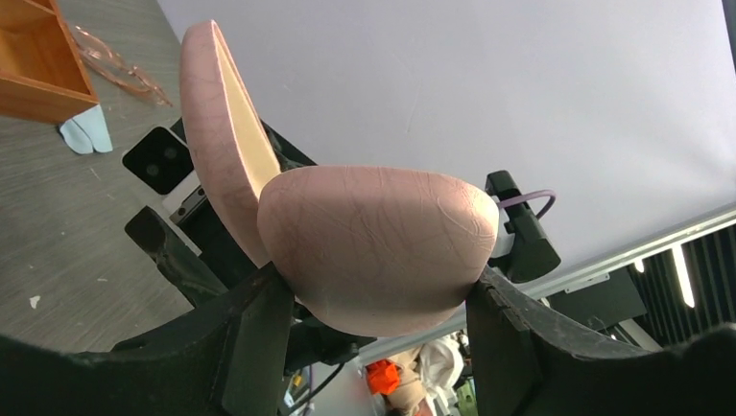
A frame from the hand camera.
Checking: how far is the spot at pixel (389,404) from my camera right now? 0.973 m.
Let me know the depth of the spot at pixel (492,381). It's roughly 0.104 m from the lens.
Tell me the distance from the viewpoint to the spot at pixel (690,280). Looks like 3.280 m.
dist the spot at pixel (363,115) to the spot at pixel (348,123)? Estimated: 0.031 m.
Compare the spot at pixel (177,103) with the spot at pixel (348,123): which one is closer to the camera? The spot at pixel (177,103) is nearer the lens.
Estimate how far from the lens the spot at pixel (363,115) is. Close to 0.785 m.
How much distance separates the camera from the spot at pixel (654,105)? 0.785 m.
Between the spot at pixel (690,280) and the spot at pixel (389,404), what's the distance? Estimated: 3.490 m.
